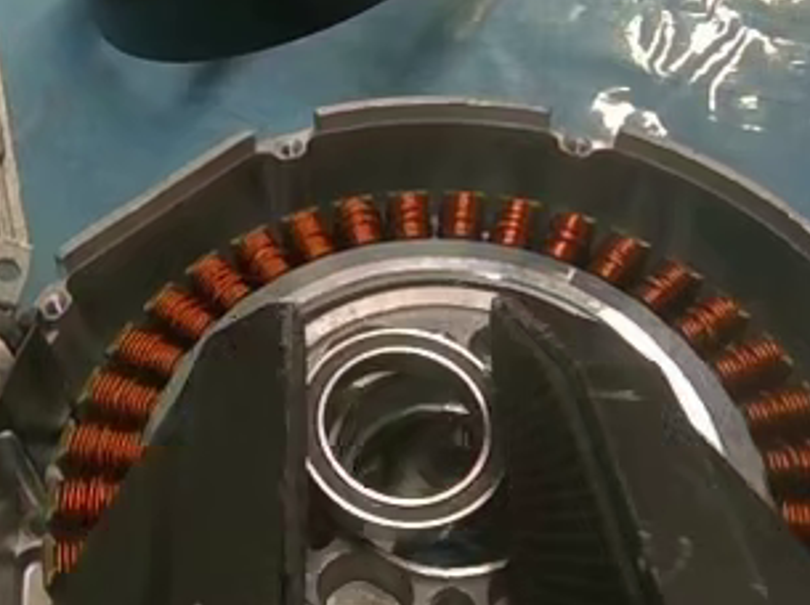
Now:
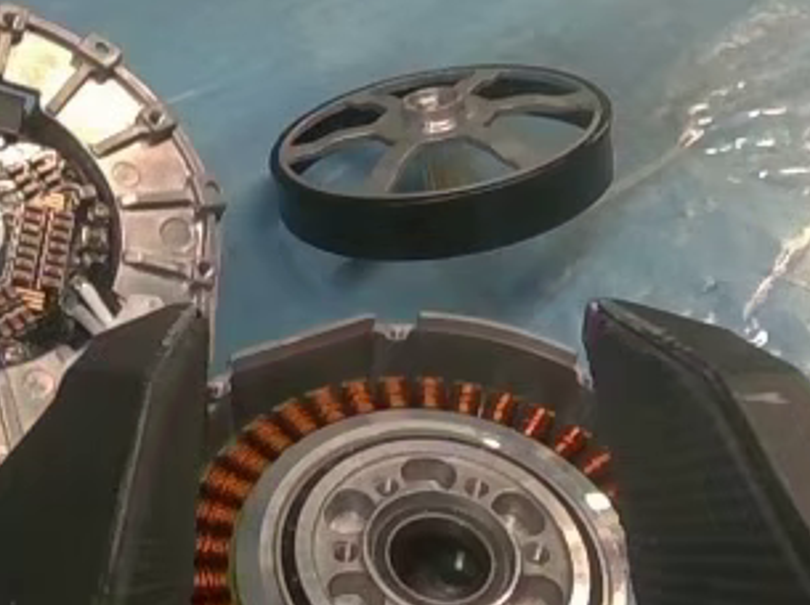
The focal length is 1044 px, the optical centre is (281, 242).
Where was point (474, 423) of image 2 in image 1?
[431, 249]
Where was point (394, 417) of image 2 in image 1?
[320, 273]
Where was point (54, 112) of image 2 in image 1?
out of view
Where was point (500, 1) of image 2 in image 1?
out of view
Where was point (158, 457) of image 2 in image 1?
on the gripper
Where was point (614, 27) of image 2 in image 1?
out of view
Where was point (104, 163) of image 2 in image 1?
out of view
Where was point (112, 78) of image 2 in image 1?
out of view
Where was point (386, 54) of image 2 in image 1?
out of view
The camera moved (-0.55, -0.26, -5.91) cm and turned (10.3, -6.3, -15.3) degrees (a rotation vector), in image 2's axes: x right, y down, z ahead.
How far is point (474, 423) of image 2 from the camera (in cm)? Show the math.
Same point in image 1: (431, 249)
Lens distortion: small
Corrected for the turn = (431, 249) rotated by (-10.3, 6.3, 15.3) degrees = (521, 496)
Parallax in y = 496 − 423 = 73 px
Pixels from centre = 496 − 242 = 254 px
Depth = (focal length × move down − pixels from centre × move ahead) ÷ parallax = (1044 × (-0.26) − 254 × (-5.91)) ÷ 73 = (-271.44 − (-1501.14)) ÷ 73 = 1229.7 ÷ 73 = 16.8 cm
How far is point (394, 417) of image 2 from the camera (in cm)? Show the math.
Same point in image 1: (320, 273)
Lens distortion: small
Corrected for the turn = (320, 273) rotated by (-10.3, 6.3, 15.3) degrees = (402, 488)
Parallax in y = 488 − 417 = 71 px
Pixels from centre = 488 − 242 = 246 px
Depth = (focal length × move down − pixels from centre × move ahead) ÷ parallax = (1044 × (-0.26) − 246 × (-5.91)) ÷ 71 = (-271.44 − (-1453.86)) ÷ 71 = 1182.42 ÷ 71 = 16.7 cm
